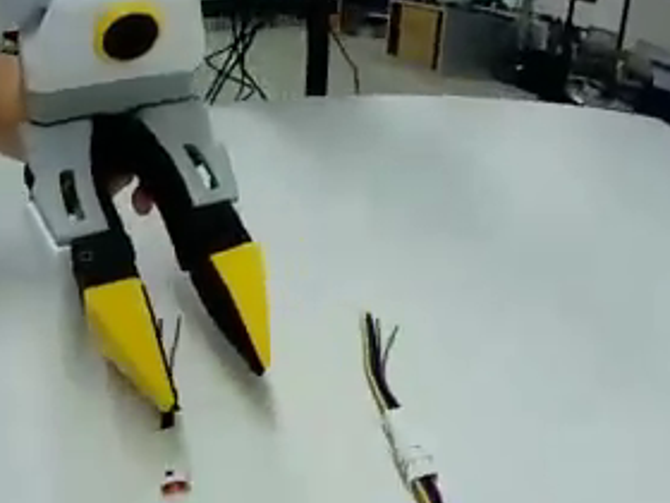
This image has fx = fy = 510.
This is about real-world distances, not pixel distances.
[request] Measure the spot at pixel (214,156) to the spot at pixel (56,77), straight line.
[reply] around 3.0 inches
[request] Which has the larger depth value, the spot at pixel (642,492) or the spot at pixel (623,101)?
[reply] the spot at pixel (623,101)
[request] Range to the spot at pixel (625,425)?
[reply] around 7.9 inches
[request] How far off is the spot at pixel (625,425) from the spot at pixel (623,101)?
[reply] around 185.9 inches
